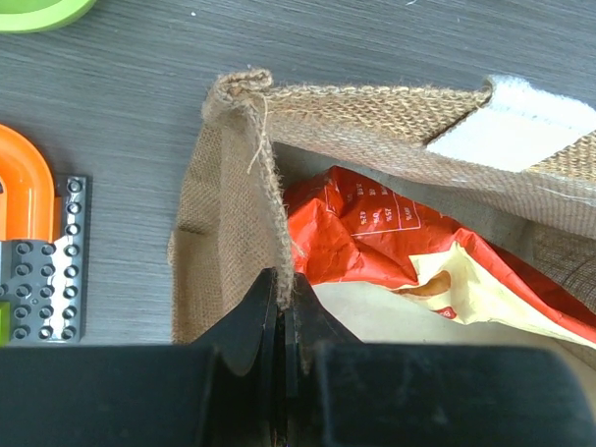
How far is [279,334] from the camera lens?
0.312ft

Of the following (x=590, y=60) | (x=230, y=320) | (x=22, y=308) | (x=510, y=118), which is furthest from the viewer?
(x=590, y=60)

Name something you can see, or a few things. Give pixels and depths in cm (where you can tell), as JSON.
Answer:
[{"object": "red-orange snack packet", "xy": [363, 235]}, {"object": "burlap tote", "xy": [383, 106]}, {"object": "toy brick plate", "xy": [28, 292], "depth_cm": 30.5}]

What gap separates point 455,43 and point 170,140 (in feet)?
0.860

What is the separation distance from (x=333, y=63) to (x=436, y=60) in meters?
0.096

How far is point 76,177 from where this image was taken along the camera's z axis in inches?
12.02

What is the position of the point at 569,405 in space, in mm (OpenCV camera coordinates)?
(20, 14, 32)

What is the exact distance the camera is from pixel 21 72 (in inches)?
11.66

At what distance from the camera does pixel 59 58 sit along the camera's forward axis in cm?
30.1

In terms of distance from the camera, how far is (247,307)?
0.105 metres

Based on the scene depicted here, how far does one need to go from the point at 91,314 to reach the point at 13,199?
10.4cm

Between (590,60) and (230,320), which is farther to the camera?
(590,60)

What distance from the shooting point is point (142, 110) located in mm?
320

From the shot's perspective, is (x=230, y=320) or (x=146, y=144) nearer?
(x=230, y=320)

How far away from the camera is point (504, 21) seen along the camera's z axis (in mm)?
388

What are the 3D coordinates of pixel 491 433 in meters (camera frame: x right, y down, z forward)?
(0.014, 0.015, 0.030)

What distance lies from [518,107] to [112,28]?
29.8cm

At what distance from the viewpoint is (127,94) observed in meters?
0.316
